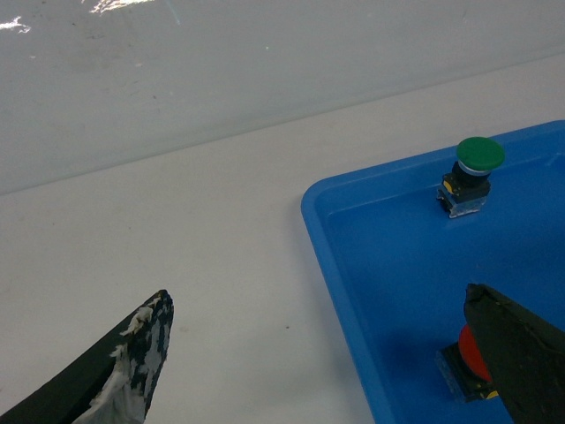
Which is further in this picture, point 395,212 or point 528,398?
point 395,212

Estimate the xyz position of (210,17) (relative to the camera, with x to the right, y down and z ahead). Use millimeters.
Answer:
(-91, -234, 400)

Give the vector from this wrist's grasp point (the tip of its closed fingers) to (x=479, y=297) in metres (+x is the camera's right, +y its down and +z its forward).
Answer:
(0.045, -0.001, 0.002)

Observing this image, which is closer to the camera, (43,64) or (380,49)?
(43,64)

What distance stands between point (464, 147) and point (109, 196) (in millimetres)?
384

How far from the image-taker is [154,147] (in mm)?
472

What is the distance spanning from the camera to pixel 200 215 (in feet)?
1.273

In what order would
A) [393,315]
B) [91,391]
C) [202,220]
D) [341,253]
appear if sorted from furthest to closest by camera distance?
[202,220] > [341,253] > [393,315] > [91,391]

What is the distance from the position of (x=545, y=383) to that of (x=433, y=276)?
25.2 centimetres

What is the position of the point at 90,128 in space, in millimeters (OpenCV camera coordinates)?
(-249, -118, 439)

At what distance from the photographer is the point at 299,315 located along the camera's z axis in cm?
30.8

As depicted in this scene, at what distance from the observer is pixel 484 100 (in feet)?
1.532

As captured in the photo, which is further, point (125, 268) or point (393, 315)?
point (125, 268)

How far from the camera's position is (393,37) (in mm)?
462

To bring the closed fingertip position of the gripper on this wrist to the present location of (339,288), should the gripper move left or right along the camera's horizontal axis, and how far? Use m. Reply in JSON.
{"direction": "right", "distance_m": 0.030}

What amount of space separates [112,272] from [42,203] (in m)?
0.158

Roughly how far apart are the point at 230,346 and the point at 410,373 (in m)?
0.144

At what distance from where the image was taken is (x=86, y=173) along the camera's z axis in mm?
465

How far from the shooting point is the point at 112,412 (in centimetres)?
7.2

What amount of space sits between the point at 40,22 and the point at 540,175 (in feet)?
1.794

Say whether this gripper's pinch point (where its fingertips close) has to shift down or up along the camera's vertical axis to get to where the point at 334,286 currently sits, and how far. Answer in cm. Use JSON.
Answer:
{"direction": "down", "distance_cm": 2.9}

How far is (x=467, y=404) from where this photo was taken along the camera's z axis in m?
0.252

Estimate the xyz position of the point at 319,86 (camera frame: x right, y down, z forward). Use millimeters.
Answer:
(38, -185, 478)

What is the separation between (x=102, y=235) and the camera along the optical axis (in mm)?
387

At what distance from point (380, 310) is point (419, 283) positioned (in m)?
0.045

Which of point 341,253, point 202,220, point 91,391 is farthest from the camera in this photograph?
point 202,220

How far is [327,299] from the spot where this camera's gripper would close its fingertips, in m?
0.220
